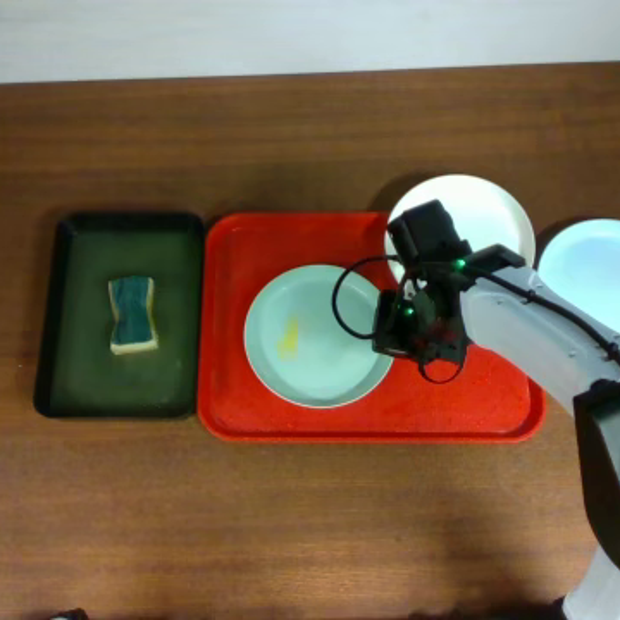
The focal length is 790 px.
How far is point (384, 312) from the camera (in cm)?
83.8
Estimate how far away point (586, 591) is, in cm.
63.8
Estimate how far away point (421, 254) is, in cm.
74.8
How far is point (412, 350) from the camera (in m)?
0.832
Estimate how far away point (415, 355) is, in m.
0.832
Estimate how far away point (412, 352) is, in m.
0.832
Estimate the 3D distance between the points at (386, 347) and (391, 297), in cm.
5.6
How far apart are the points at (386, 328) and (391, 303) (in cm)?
2.8
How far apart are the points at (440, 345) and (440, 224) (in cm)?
12.9
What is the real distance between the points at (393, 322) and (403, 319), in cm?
1.5
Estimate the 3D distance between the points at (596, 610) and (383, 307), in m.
0.354
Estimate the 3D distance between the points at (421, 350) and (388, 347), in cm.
3.4
